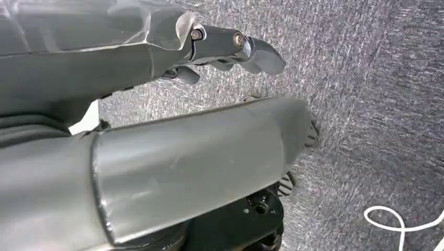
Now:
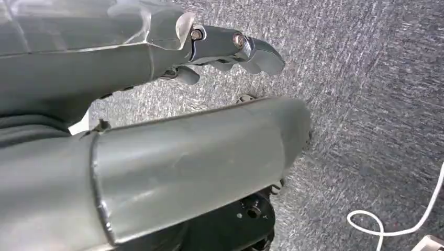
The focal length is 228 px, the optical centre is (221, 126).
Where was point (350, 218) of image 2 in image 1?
[367, 215]
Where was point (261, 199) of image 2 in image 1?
[268, 194]
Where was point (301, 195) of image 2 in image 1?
[314, 195]
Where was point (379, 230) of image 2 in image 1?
[399, 226]
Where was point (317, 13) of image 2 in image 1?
[313, 9]
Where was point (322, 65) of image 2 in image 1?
[323, 59]
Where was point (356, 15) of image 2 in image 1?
[353, 7]
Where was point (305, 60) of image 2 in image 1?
[305, 57]
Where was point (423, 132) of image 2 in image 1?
[436, 118]
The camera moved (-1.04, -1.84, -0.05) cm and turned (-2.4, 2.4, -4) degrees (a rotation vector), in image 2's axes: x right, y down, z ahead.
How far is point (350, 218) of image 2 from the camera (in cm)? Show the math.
Match in image 1: (367, 215)
Lens distortion: small
Corrected for the turn = (367, 215) rotated by (2.4, -2.4, 4) degrees = (346, 211)
Shift in y = 211 − 218 = -7 px, too small to triangulate
Depth ≈ 63.4 cm
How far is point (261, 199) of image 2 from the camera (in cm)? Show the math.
Match in image 1: (268, 194)
Lens distortion: small
Corrected for the turn = (268, 194) rotated by (2.4, -2.4, 4) degrees = (253, 186)
Shift in y = 186 − 199 = -13 px
Pixels from centre = 186 − 126 = 60 px
Depth = (focal length × move down − pixels from centre × move ahead) / shift = (228 × (-1.84) − 60 × (-0.05)) / (-13) = (-419.52 − (-3)) / (-13) = -416.52 / (-13) = 32.0 cm
